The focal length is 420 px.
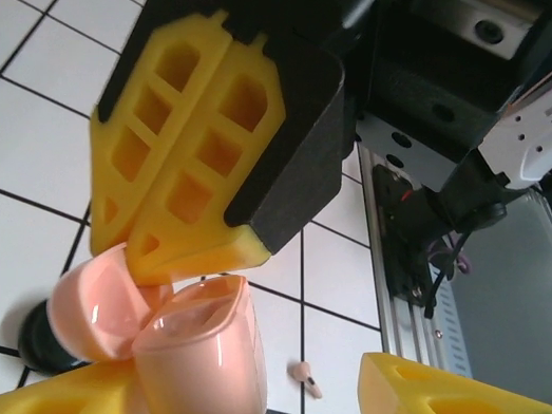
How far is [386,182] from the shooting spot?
56.1cm

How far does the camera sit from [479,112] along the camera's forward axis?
9.7 centimetres

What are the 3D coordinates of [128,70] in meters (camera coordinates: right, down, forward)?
(-0.035, -0.033, 0.098)

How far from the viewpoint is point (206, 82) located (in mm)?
91

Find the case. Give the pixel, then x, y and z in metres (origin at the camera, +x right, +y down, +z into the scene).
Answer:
(204,371), at (-0.012, 0.028, 0.070)

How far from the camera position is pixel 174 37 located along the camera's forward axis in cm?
9.4

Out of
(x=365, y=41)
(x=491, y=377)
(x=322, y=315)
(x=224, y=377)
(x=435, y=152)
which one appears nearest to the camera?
(x=224, y=377)

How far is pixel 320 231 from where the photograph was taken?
45.0 cm

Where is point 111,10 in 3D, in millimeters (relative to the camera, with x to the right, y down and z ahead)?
(-176, -210, 439)

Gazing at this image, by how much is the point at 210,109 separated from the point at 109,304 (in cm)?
4.6

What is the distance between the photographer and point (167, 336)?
76 mm

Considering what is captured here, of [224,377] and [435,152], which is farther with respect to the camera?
[435,152]

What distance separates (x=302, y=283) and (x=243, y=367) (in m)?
0.323

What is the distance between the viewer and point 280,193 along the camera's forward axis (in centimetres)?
9.0

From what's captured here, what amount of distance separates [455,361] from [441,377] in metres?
0.452

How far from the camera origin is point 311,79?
8.2 cm

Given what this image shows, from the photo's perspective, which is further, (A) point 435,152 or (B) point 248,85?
(A) point 435,152

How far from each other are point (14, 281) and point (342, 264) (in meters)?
0.304
